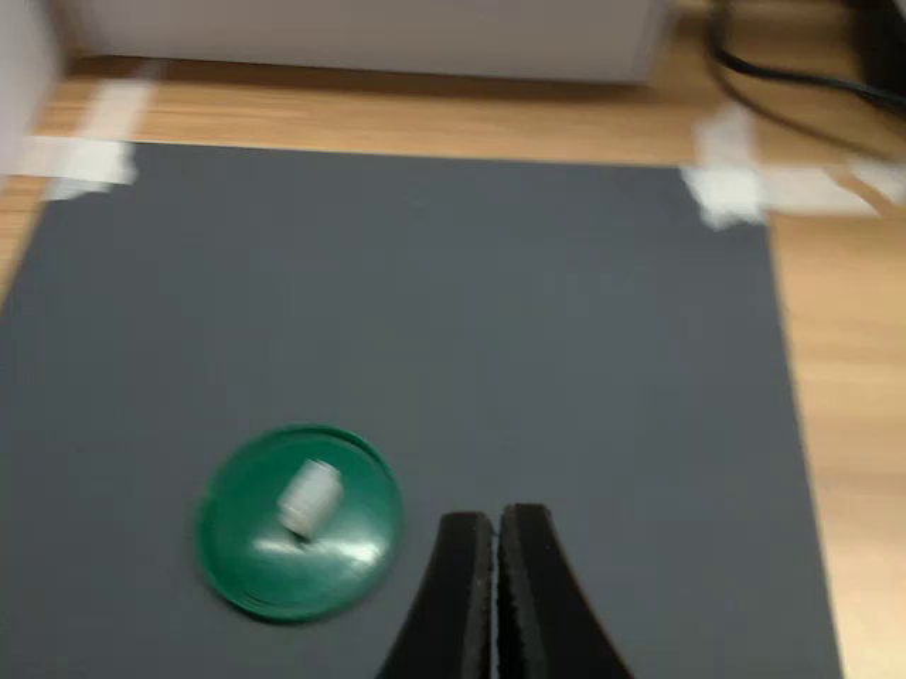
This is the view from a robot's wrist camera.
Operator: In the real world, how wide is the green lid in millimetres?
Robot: 85 millimetres
